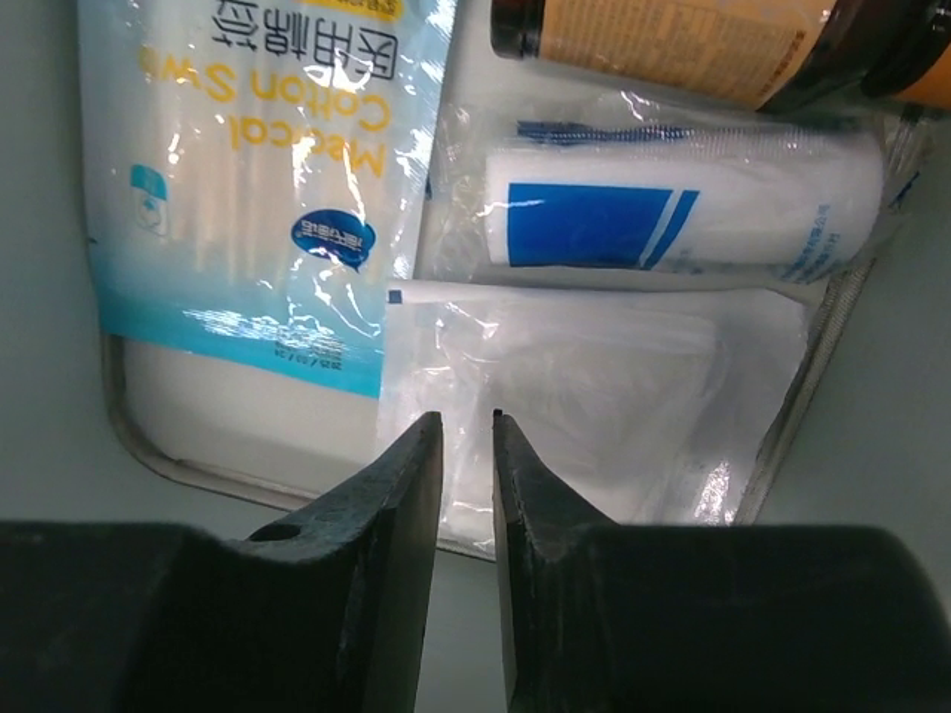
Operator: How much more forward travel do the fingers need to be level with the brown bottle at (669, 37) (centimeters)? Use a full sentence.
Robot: Counting only the direction the gripper points, the brown bottle at (669, 37) is ahead of the jaw tips by 3 centimeters.
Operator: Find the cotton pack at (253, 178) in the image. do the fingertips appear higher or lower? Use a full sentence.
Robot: The fingertips are lower in the image.
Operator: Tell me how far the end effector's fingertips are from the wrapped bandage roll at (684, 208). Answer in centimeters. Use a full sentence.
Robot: The distance separating the wrapped bandage roll at (684, 208) from the fingertips is 7 centimeters.
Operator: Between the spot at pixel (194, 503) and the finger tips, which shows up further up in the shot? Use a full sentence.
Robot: In the shot, the finger tips appear further up.
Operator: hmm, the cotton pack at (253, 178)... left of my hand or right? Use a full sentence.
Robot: Relative to the end effector, the cotton pack at (253, 178) falls on the left.
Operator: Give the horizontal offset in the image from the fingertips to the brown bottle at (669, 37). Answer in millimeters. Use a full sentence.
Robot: The arm's lateral step to align the jaws with the brown bottle at (669, 37) is 39 millimeters to the right.
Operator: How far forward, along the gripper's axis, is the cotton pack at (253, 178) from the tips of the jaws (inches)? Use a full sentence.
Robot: Depth-wise, along the approach, the cotton pack at (253, 178) lies in front of the fingers by 2 inches.
